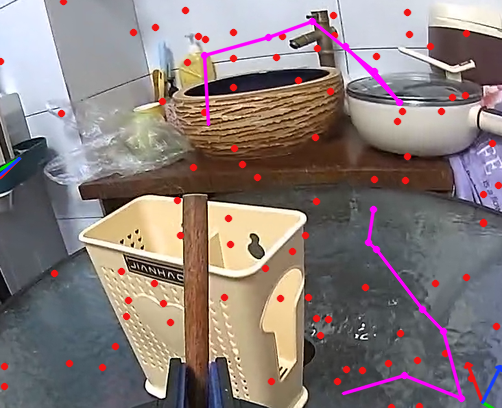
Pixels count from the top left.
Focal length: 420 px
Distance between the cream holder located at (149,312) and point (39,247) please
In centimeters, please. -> 88.0 cm
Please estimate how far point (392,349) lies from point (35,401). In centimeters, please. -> 33.7 cm
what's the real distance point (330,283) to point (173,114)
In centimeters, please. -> 76.6 cm
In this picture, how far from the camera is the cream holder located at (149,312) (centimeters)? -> 26.6 cm
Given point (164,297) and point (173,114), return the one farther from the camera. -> point (173,114)
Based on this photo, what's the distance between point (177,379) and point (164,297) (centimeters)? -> 14.9 cm
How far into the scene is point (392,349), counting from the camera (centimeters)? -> 34.5 cm
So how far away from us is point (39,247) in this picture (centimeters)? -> 100.0 cm
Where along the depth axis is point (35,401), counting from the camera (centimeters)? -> 32.9 cm
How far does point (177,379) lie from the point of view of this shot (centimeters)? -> 10.4 cm
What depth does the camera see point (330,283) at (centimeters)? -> 45.0 cm
